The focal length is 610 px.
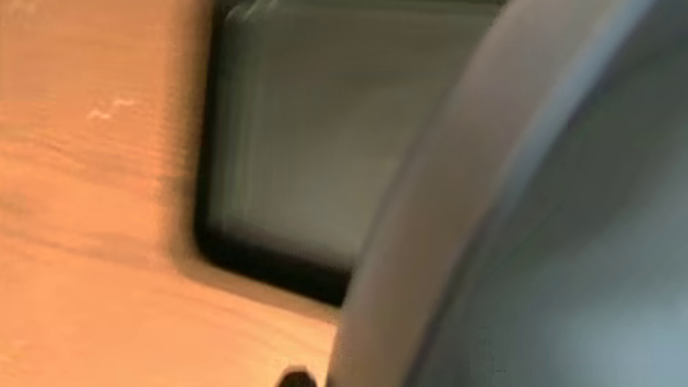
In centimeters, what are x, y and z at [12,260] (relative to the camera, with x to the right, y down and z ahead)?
(-30.9, 6.2, 56.1)

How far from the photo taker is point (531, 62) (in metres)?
0.072

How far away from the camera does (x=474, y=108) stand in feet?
0.255

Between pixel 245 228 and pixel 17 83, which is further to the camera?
pixel 17 83

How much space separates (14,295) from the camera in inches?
22.19

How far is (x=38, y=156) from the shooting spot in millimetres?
530

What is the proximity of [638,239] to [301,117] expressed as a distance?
0.281 meters

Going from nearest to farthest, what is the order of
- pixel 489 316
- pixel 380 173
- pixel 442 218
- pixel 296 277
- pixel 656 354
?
pixel 442 218 → pixel 489 316 → pixel 656 354 → pixel 380 173 → pixel 296 277

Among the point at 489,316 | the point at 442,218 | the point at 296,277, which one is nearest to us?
the point at 442,218

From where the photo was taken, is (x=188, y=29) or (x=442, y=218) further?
(x=188, y=29)

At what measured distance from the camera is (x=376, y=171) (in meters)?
0.369

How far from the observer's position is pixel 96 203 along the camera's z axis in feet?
1.623

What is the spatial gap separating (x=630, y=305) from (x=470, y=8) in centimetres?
23.4

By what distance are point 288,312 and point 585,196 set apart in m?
0.310

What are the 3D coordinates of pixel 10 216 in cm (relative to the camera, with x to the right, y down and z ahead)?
(-30.9, 2.2, 55.7)

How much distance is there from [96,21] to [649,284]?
1.519 feet

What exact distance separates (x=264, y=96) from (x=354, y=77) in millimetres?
69

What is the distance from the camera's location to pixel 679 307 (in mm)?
144

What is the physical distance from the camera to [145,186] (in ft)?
1.531

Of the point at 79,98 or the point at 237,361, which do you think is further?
the point at 79,98

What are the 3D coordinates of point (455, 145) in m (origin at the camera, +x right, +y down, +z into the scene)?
(0.014, -0.006, 0.077)

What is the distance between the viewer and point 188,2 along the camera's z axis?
17.02 inches

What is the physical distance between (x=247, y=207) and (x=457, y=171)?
356 millimetres
